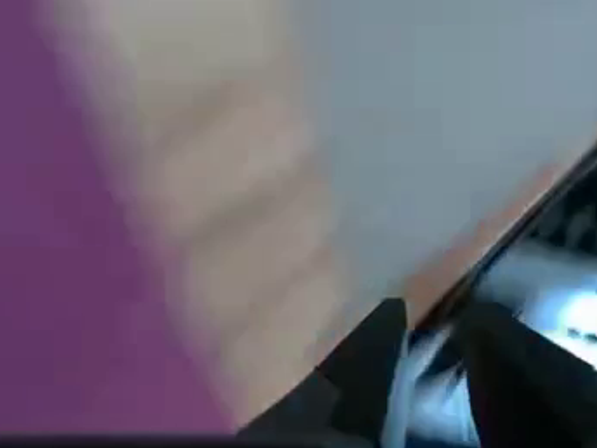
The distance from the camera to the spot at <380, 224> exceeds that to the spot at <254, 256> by 5.0 cm.
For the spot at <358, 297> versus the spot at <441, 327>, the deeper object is the spot at <441, 327>.
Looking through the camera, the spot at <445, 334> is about 35.3 cm away.
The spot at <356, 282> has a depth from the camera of 29.0 cm.
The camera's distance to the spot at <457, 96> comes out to 30.5 cm.
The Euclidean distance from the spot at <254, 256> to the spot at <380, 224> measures 8.0 cm.
